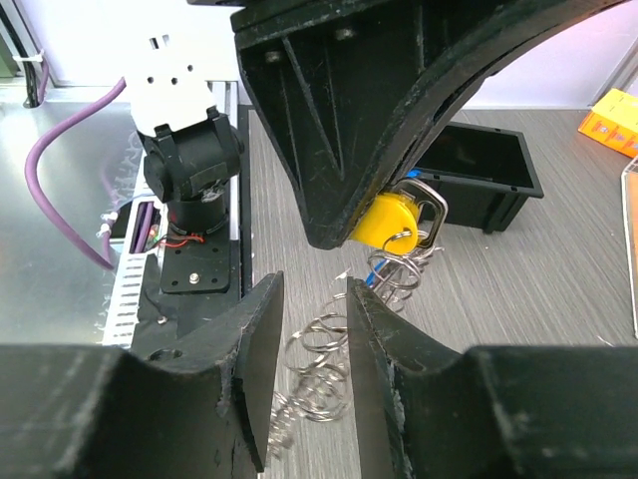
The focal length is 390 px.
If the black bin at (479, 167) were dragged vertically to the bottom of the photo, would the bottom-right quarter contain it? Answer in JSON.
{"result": "yes"}

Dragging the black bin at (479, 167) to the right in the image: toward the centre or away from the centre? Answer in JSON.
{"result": "away from the centre"}

